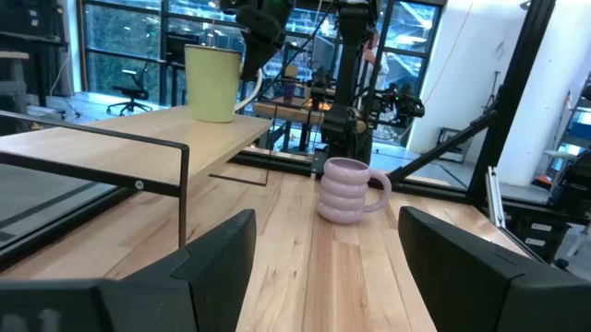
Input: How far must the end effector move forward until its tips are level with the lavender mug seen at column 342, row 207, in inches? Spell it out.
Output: Fifteen inches
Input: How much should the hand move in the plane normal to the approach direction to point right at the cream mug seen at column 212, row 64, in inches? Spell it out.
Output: Left six inches, then up two inches
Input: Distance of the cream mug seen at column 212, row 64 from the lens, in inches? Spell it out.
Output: Eighteen inches
